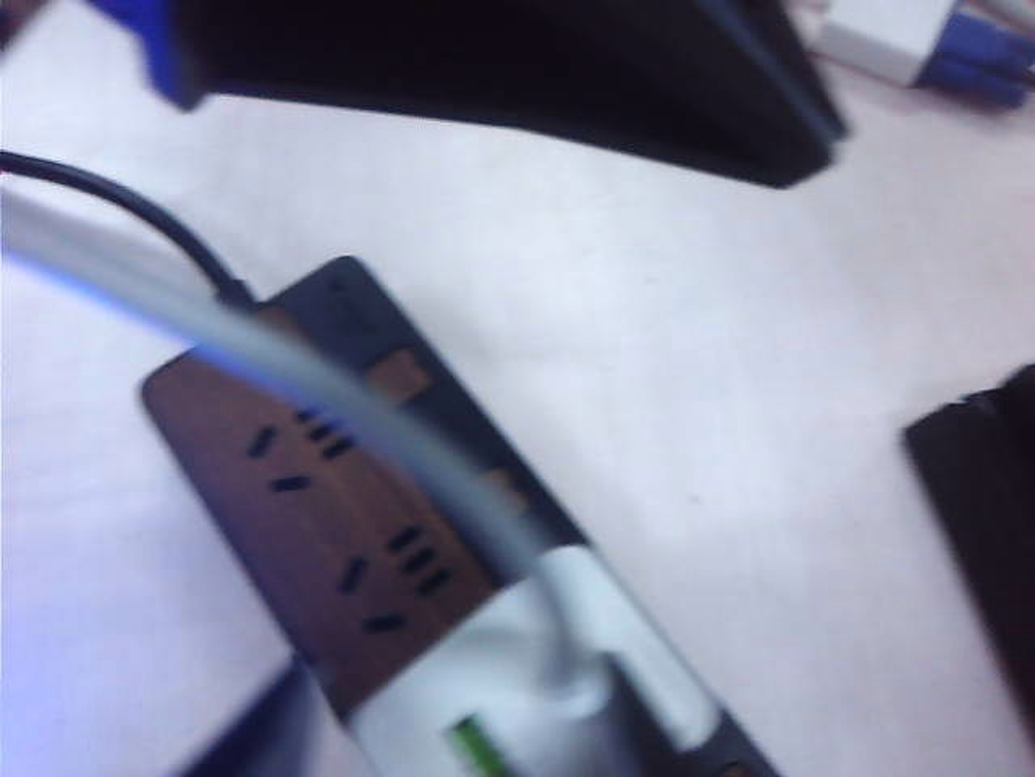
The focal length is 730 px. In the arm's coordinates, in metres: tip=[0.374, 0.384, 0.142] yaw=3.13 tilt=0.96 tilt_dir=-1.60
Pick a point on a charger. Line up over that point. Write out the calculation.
Charger: at (534, 682)
Spot straight below the gripper: (478, 684)
Gap right in the picture ≈ 0.012 m
Gap up in the picture ≈ 0.001 m
Picture right, in the arm's axes = (cos(yaw), sin(yaw)) = (cos(3.13), sin(3.13)) = (-1.000, 0.012)
Picture up, in the arm's axes = (-sin(yaw), cos(yaw)) = (-0.012, -1.000)
Move = gap right × picture right + gap up × picture up = 0.012 × (-1.000, 0.012) + 0.001 × (-0.012, -1.000) = (-0.012, -0.001) m
New position = tip + move = (0.374, 0.384) + (-0.012, -0.001) = (0.362, 0.383) m
Length of the move = √((-0.012)² + (-0.001)²) = 0.012 m
Lined up before moving (within 0.02 m)? 0.012 < 0.02, so yes
